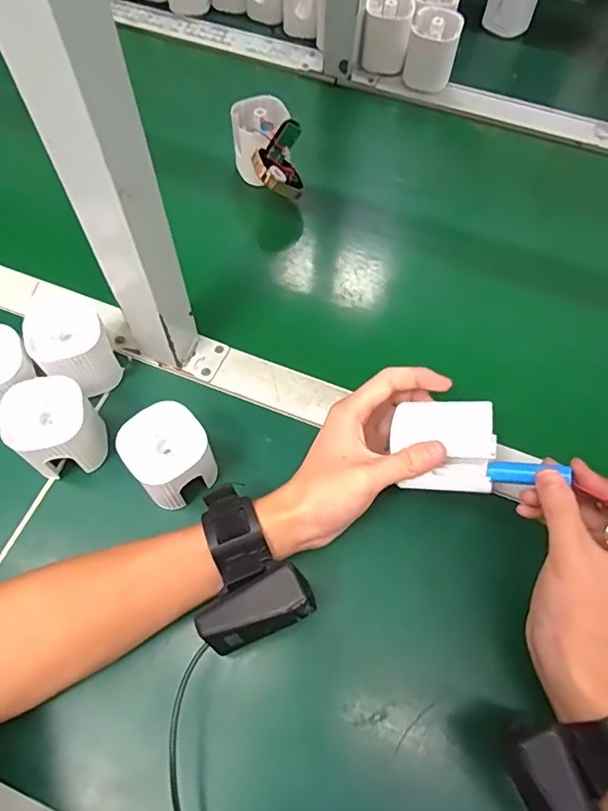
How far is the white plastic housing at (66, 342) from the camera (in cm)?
41.7
